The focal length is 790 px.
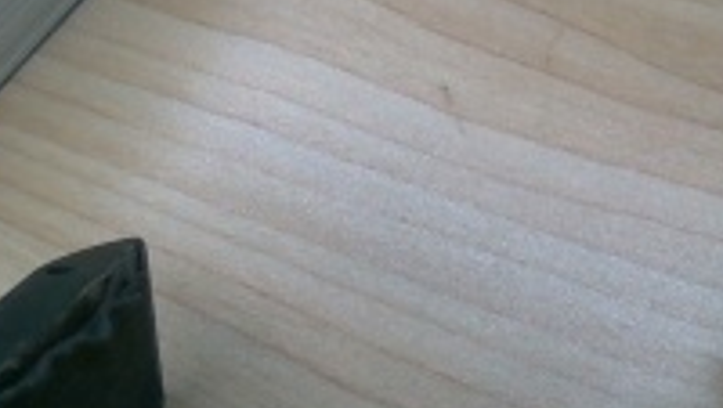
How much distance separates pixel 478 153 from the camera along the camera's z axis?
118 mm

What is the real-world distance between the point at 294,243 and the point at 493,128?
3.5cm

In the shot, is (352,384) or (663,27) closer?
(352,384)

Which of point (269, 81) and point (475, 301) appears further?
point (269, 81)

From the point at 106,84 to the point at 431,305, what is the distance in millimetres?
63

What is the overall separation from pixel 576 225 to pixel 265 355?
47 millimetres

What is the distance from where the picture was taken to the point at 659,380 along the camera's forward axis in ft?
0.325

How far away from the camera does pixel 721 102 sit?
12.0cm

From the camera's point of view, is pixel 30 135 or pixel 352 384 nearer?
pixel 352 384

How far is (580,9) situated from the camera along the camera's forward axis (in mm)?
131

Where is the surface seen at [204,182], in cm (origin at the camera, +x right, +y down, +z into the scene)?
(-2.3, -0.3, 11.8)

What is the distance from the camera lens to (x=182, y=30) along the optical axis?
133 millimetres

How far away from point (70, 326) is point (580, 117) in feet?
0.264

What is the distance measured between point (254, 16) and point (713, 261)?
8.2cm

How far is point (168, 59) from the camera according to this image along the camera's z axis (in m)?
0.130

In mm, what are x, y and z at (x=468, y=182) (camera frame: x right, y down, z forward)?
(16, -3, 116)

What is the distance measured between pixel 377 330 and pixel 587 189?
1.47 inches

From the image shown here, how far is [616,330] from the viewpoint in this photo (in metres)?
0.103

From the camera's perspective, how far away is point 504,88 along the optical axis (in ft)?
0.406

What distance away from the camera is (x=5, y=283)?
112mm

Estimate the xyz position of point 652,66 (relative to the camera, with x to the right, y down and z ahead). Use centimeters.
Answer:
(4.7, -2.2, 12.4)
